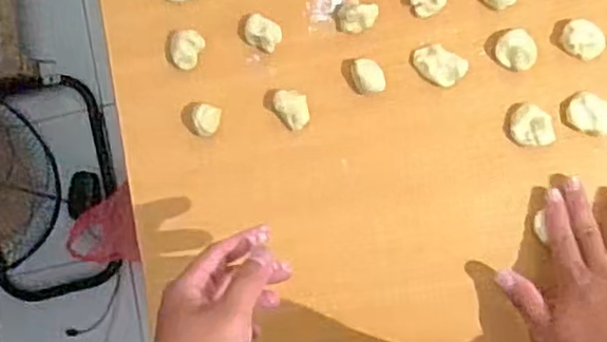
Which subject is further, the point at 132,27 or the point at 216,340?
the point at 132,27

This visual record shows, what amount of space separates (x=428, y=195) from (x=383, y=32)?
0.16 m

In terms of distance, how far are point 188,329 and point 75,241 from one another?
1.01 m

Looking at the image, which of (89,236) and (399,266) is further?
(89,236)

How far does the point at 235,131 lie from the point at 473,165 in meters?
0.22

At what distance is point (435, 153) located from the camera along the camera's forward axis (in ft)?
2.13

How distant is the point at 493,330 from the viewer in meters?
0.63

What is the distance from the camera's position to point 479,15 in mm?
650

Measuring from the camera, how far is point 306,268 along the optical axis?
65.7 centimetres

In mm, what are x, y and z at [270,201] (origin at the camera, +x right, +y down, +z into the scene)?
(-30, 28, 663)

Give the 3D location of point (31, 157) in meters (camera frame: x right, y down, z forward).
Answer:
(-0.527, -0.026, 1.378)

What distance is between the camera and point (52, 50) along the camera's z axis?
1.56m

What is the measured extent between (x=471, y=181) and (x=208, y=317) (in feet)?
0.97

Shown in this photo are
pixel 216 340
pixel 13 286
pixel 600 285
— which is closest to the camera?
pixel 216 340

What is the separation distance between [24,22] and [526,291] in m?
1.31

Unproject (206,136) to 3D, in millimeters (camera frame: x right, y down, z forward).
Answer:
(-90, -32, 662)

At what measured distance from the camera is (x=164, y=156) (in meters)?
0.67

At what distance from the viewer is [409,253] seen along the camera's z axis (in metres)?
0.65

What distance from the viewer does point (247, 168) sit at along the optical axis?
66.8cm

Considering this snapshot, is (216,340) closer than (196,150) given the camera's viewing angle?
Yes

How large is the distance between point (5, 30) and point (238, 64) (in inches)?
41.41

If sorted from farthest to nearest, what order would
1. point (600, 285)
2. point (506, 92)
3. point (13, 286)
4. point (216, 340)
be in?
1. point (13, 286)
2. point (506, 92)
3. point (600, 285)
4. point (216, 340)

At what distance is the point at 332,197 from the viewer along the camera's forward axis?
661mm
